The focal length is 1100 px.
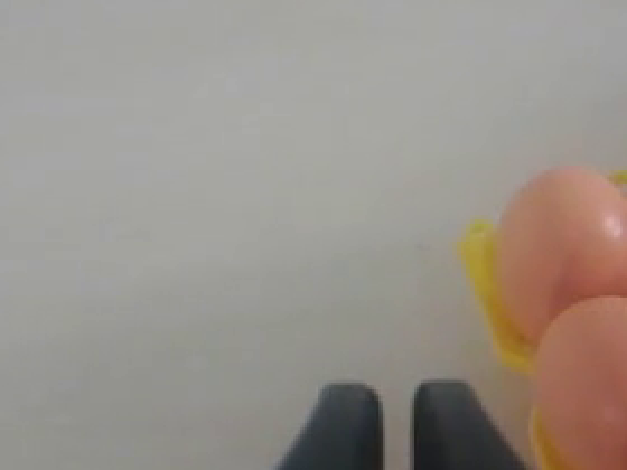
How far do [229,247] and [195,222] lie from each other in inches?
0.76

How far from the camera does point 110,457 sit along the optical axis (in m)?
0.30

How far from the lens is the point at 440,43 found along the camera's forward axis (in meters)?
0.41

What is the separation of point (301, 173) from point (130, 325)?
0.08 meters

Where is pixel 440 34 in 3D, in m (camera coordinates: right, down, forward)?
(0.048, -0.076, 0.416)

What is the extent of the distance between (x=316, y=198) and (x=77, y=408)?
100 millimetres

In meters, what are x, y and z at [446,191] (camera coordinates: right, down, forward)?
(0.043, -0.014, 0.350)

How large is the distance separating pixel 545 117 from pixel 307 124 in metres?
0.08

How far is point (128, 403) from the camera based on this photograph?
12.41 inches

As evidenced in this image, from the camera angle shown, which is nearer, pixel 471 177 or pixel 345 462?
pixel 345 462

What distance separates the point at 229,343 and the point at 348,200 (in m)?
0.07

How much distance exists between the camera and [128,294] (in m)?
0.35

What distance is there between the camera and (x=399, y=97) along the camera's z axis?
39.2 cm

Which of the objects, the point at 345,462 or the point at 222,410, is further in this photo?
the point at 222,410

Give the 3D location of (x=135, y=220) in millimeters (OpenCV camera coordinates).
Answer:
(-59, -5, 374)

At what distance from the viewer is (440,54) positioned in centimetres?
40.6

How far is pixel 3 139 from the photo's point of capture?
427mm

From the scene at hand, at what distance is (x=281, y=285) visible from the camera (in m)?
0.34

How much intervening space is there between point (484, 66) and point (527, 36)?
0.02m

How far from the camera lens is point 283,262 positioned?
13.50 inches
